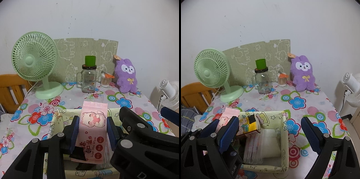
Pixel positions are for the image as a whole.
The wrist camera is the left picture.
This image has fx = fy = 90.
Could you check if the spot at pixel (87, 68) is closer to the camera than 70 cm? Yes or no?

yes

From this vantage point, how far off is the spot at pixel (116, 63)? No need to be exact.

That's 52 cm.

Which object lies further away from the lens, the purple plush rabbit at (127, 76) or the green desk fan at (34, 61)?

The purple plush rabbit, by depth.

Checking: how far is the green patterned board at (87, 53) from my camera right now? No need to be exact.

Looks like 50 cm.

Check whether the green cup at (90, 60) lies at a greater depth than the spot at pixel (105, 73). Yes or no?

no

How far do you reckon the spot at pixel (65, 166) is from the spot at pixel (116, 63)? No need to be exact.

Around 57 cm.

